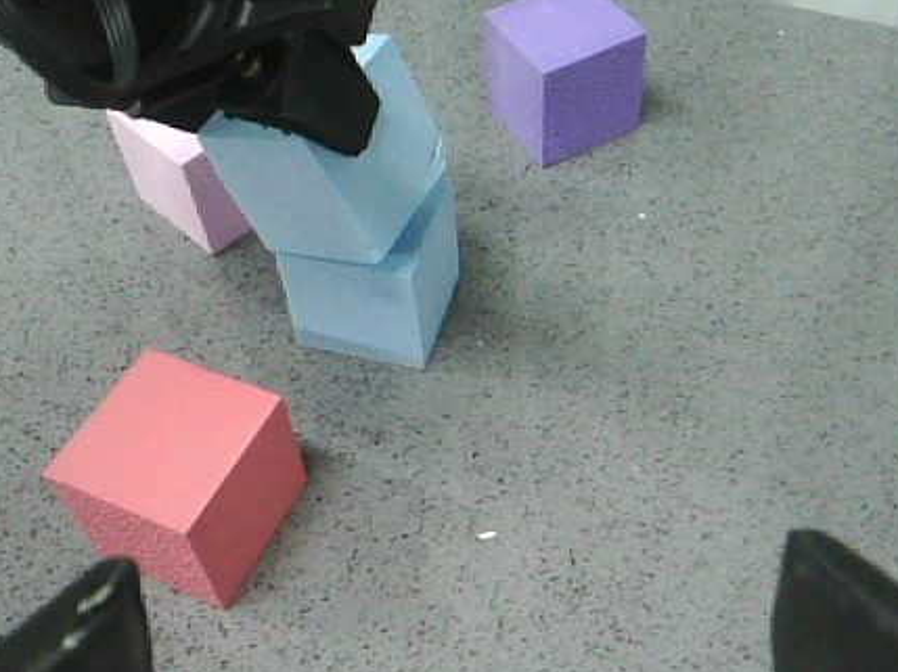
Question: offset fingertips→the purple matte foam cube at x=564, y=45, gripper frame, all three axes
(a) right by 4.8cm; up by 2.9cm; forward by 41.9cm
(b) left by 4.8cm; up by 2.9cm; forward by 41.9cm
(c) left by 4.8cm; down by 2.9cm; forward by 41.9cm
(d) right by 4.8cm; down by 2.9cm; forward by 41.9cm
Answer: a

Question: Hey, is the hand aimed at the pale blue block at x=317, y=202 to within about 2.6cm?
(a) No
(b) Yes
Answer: a

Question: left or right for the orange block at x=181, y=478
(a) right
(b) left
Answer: b

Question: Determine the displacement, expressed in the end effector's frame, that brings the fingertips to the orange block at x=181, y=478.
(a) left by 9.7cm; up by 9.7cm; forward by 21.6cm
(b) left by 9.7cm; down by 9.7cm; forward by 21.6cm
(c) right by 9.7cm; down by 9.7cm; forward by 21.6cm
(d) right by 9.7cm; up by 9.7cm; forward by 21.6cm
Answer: b

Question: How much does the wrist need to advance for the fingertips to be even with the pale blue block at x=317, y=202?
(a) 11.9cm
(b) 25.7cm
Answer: b

